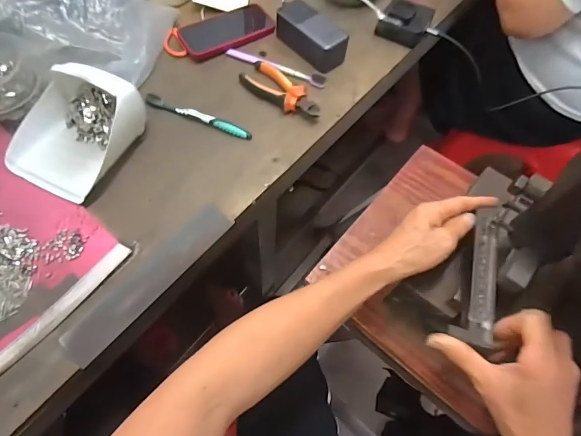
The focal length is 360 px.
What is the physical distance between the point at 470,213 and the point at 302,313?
21.6cm

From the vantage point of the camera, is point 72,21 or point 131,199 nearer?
point 131,199

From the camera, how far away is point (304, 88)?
1.877ft

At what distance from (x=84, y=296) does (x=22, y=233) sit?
12.6cm

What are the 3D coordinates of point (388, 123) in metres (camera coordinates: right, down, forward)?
(0.324, -0.318, 1.248)

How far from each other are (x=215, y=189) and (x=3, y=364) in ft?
1.071

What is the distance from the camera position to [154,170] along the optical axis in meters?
0.509

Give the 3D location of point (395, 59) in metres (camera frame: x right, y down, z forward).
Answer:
(0.175, -0.269, 0.634)

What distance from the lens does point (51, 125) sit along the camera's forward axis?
0.504m

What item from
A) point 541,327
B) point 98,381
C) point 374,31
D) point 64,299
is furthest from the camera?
point 374,31

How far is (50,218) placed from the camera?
1.482 ft

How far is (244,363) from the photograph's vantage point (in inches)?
12.29

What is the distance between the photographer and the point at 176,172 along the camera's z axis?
20.18 inches

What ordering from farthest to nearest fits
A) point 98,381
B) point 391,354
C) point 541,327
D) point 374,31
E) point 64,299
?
point 374,31 → point 98,381 → point 391,354 → point 64,299 → point 541,327

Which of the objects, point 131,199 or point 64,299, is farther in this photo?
point 131,199

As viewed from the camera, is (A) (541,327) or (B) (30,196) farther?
(B) (30,196)

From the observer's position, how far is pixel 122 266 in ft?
1.470

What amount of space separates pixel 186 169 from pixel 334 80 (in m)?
0.285

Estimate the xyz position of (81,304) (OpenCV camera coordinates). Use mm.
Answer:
(-254, 105, 419)

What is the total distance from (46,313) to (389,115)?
3.698 feet

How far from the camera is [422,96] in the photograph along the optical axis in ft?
3.629

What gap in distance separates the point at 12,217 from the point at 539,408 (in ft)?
2.003

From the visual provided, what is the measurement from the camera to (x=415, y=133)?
47.11 inches
